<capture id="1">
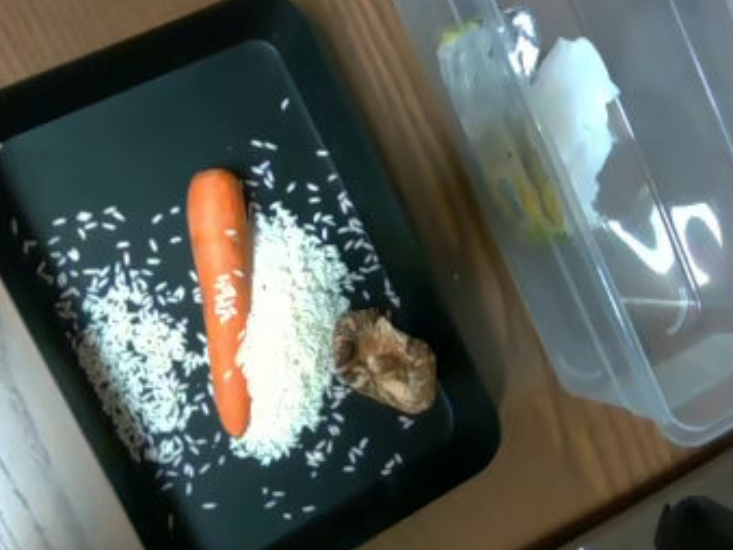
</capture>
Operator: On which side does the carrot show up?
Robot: left
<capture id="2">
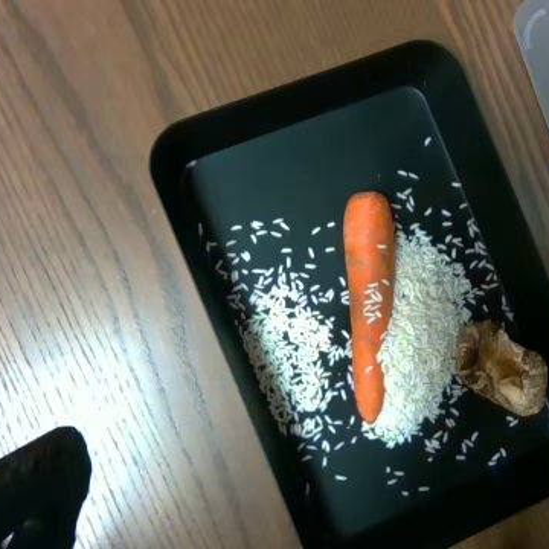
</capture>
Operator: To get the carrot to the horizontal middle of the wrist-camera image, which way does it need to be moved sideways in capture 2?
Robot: left
